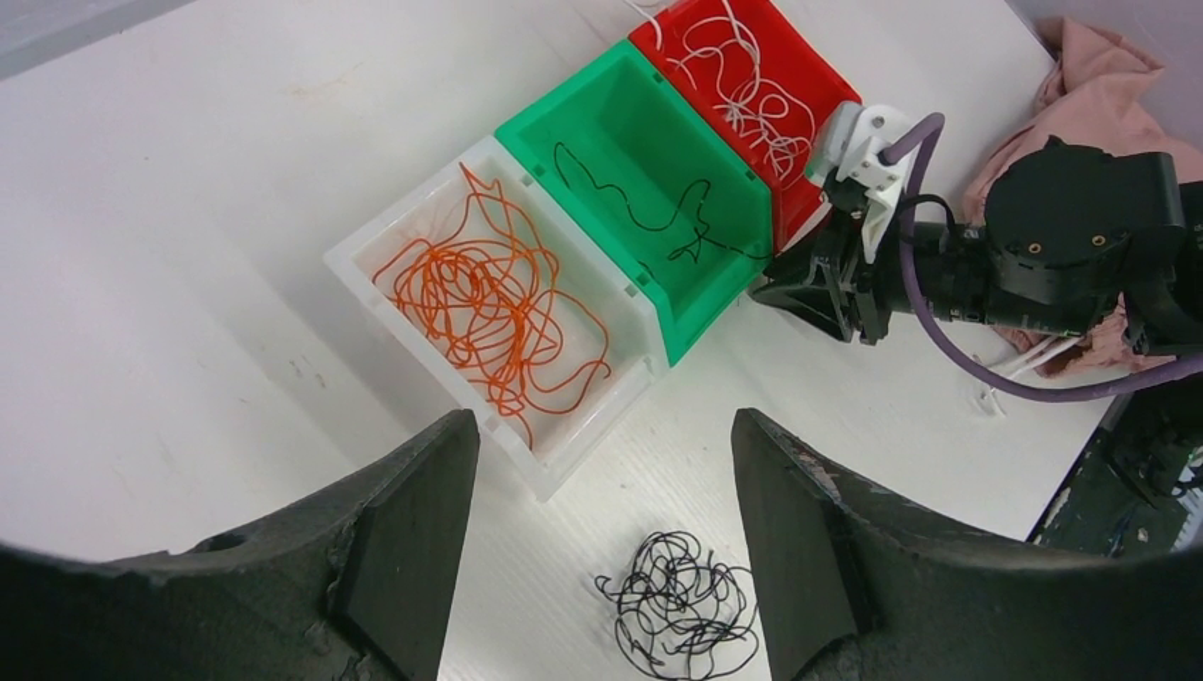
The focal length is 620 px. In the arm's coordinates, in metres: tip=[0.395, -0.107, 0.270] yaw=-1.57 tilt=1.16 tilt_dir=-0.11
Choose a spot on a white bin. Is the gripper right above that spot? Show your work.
White bin: pixel (595, 280)
Where the gripper would land: (515, 469)
Offset right in the image ≈ 0.045 m
Offset up in the image ≈ 0.115 m
Image right, in the arm's axes = (cos(yaw), sin(yaw)) = (cos(-1.57), sin(-1.57)) = (0.001, -1.000)
Image up, in the arm's axes = (-sin(yaw), cos(yaw)) = (1.000, 0.001)
Move = offset right · image right + offset up · image up = 0.045 · (0.001, -1.000) + 0.115 · (1.000, 0.001) = (0.115, -0.045) m
Goal = tip + move = (0.395, -0.107) + (0.115, -0.045) = (0.510, -0.152) m
Distance to move = √(0.115² + (-0.045)²) = 0.123 m
Lined up (within 0.02 m)? 0.123 ≥ 0.02, so no
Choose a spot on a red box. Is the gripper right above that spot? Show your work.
Red box: pixel (795, 67)
Where the gripper would land: (515, 469)
Offset right in the image ≈ 0.200 m
Offset up in the image ≈ 0.300 m
Image right, in the arm's axes = (cos(yaw), sin(yaw)) = (cos(-1.57), sin(-1.57)) = (0.001, -1.000)
Image up, in the arm's axes = (-sin(yaw), cos(yaw)) = (1.000, 0.001)
Move = offset right · image right + offset up · image up = 0.200 · (0.001, -1.000) + 0.300 · (1.000, 0.001) = (0.300, -0.200) m
Goal = tip + move = (0.395, -0.107) + (0.300, -0.200) = (0.695, -0.307) m
Distance to move = √(0.300² + (-0.200)²) = 0.361 m
Lined up (within 0.02 m)? 0.361 ≥ 0.02, so no
